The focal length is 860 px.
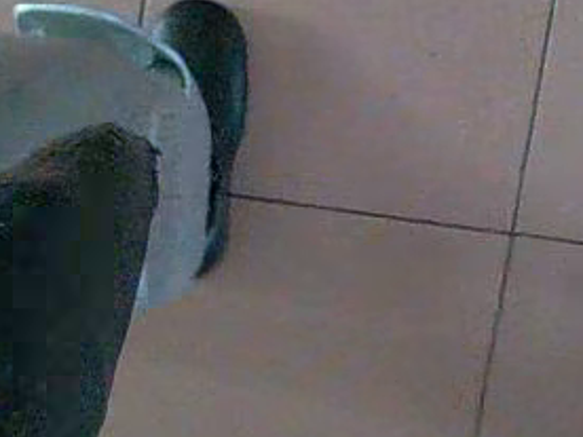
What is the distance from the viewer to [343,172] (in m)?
0.65

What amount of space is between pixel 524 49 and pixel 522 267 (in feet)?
0.56

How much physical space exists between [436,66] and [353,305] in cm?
19.7

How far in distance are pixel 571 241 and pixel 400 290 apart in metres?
0.14

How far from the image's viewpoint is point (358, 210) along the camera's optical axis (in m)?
0.66

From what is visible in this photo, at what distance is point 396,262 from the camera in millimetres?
668

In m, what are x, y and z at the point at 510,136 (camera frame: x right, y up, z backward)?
(0.169, 0.064, -0.639)

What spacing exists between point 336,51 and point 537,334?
27.7 cm

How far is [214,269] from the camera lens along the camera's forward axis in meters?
0.67

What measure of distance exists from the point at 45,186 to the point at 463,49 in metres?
0.58

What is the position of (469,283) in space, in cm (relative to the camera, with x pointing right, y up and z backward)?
(14.2, -5.1, -67.0)

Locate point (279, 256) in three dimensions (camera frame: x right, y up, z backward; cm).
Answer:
(-0.7, -2.8, -66.9)

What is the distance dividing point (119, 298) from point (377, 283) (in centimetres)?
58.3

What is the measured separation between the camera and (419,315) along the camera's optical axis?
67.7 cm

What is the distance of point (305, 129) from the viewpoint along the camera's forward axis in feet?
2.10

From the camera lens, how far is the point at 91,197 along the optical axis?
3.37 inches

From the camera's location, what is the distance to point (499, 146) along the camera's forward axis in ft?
2.10

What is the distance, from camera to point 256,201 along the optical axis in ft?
2.16
